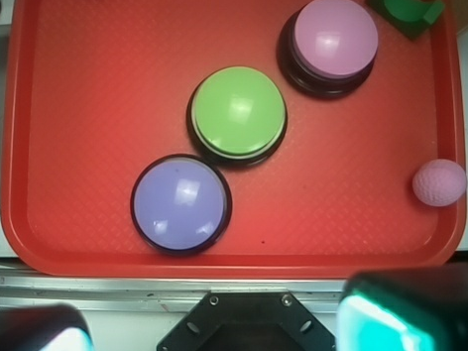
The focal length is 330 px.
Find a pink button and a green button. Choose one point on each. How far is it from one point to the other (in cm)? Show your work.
Pink button: at (334, 38), depth ≈ 26.1 cm
Green button: at (237, 116), depth ≈ 25.9 cm
Offset in the image plane ≈ 10.4 cm
Depth offset = 26.1 - 25.9 = 0.2 cm
Distance = √(offset in the image plane² + depth offset²) = √(10.4² + 0.2²) = 10.4 cm
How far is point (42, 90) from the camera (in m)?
0.292
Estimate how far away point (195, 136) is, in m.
0.270
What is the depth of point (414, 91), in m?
0.295
